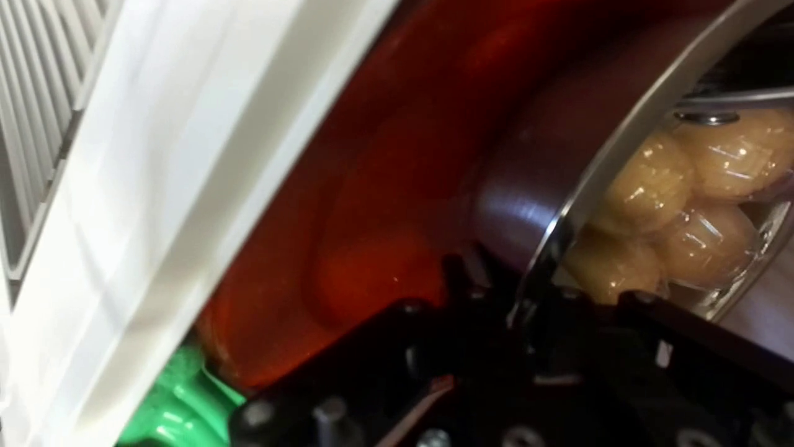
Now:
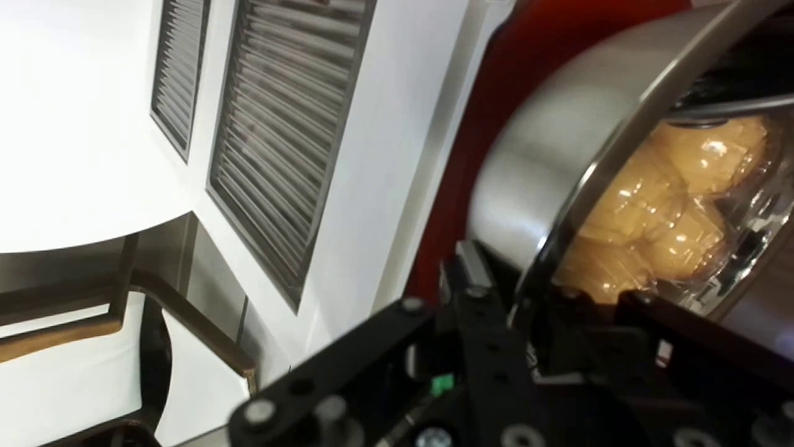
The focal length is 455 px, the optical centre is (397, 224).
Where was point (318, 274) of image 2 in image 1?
[38, 281]
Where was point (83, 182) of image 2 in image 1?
out of view
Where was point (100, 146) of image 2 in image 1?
out of view
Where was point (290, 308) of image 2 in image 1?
[9, 299]
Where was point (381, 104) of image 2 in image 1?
[163, 30]
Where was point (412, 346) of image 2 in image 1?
on the gripper
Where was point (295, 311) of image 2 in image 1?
[11, 311]
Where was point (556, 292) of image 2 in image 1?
on the gripper
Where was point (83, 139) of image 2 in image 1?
out of view
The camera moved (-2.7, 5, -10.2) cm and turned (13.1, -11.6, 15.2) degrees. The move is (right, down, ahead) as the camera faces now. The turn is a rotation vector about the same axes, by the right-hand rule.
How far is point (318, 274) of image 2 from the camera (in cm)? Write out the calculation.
In image 1: (38, 281)
Lens distortion: small
Corrected for the turn = (38, 281) rotated by (-13.1, 11.6, -15.2) degrees = (186, 455)
Parallax in y = 455 − 274 = 181 px
Pixels from centre = 455 − 224 = 231 px
Depth = (focal length × move down − pixels from centre × move ahead) ÷ parallax = (455 × 5 − 231 × (-10.2)) ÷ 181 = (2275 − (-2356.2)) ÷ 181 = 4631.2 ÷ 181 = 25.6 cm
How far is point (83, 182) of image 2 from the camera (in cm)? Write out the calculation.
In image 1: out of view, so can't triangulate
Depth by eye ≈ 67.1 cm
